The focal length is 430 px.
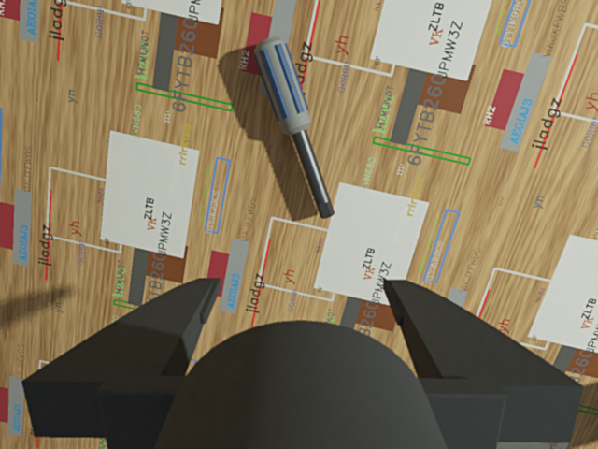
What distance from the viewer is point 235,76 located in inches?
10.45

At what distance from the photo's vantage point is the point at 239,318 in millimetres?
310

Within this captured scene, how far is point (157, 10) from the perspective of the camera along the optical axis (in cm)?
25.8

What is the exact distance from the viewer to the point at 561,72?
253 mm

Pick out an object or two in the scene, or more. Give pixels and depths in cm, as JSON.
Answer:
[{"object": "screwdriver", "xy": [291, 112], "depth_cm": 25.0}]

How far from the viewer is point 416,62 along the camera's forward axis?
256 millimetres

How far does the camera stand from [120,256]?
303 millimetres

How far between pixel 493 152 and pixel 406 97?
65 mm

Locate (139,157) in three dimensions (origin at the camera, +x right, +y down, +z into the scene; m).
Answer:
(-0.105, -0.044, 0.283)

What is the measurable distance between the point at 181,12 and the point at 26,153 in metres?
0.14

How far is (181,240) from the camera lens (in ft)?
0.97

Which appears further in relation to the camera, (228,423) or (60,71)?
(60,71)

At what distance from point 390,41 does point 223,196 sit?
141mm

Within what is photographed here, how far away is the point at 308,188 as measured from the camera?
281 mm

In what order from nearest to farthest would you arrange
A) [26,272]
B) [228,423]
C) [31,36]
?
[228,423] < [31,36] < [26,272]

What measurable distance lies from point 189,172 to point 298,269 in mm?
99

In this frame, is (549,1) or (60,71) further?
(60,71)

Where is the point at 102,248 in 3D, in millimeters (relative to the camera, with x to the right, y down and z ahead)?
(-139, 17, 302)
